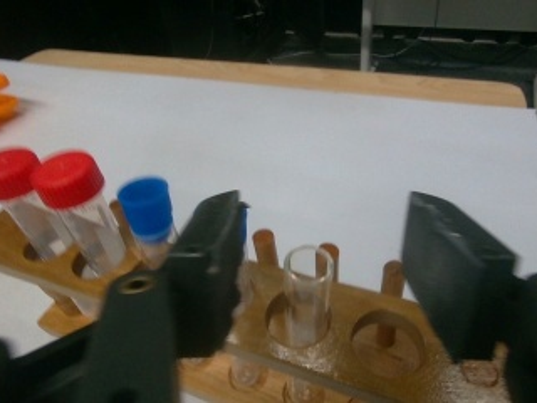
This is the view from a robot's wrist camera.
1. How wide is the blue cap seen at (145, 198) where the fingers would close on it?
1.4 centimetres
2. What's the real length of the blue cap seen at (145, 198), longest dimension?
2.2 centimetres
